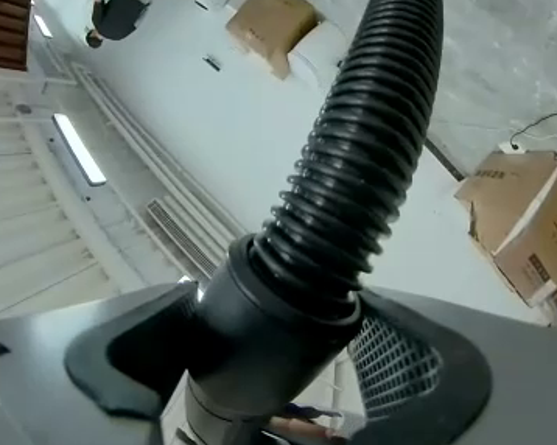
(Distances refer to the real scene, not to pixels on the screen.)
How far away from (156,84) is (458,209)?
4.259 m

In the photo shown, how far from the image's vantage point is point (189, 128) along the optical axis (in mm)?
2997

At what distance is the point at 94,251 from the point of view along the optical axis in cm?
184.4

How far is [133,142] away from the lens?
2.758 m

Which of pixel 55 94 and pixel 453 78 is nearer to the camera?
pixel 453 78

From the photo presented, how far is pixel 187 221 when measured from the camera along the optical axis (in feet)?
9.104

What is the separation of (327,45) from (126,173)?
295.7 centimetres

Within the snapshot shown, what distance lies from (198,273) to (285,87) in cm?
244.1

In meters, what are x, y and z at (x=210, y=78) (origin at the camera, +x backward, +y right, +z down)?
(-2.699, -0.916, -1.909)

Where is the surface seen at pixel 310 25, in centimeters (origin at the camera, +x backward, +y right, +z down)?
(-169.7, 32.5, -179.4)

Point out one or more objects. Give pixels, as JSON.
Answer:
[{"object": "hose", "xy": [364, 97]}]

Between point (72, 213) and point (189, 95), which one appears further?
point (189, 95)

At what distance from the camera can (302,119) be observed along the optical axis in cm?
263.5

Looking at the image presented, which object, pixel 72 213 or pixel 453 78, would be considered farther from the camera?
pixel 72 213

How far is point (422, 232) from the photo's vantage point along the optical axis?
271.7 cm

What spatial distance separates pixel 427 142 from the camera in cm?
240.8

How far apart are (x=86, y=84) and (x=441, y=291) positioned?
576.7 cm

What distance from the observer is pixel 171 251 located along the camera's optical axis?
260.9cm
